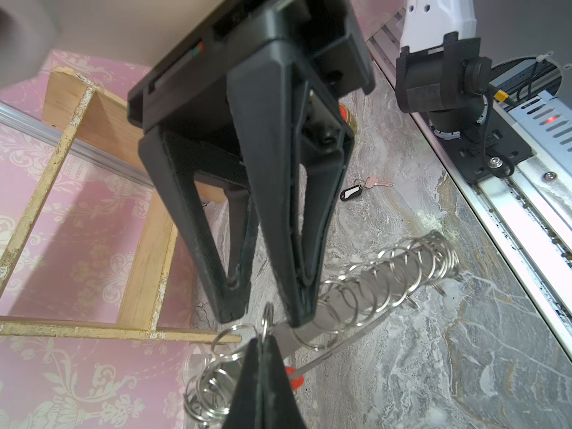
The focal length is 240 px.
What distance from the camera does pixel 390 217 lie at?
1.371ft

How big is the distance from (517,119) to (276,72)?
0.43 meters

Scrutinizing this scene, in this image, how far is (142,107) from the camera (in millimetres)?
105

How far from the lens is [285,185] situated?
7.2 cm

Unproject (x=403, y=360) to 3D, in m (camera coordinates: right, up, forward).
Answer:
(0.156, -0.184, 0.346)

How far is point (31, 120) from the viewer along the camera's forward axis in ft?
1.87

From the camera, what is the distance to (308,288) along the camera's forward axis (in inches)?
3.58

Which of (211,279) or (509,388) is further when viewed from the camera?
(509,388)

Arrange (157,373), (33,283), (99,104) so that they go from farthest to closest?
(157,373), (33,283), (99,104)

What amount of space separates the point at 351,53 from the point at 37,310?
2.363ft

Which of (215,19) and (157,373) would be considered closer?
(215,19)

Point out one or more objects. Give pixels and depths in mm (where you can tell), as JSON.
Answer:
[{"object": "black fob", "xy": [351, 193], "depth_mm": 477}, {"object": "red-lidded tin", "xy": [346, 114]}]

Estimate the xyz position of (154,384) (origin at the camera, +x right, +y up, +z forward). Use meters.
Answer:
(-0.337, -0.406, 0.590)

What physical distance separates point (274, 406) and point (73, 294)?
70.1 centimetres

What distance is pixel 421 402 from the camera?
0.32m

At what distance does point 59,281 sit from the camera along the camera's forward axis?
0.52 meters

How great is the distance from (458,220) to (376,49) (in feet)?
1.33

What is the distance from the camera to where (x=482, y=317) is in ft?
1.02
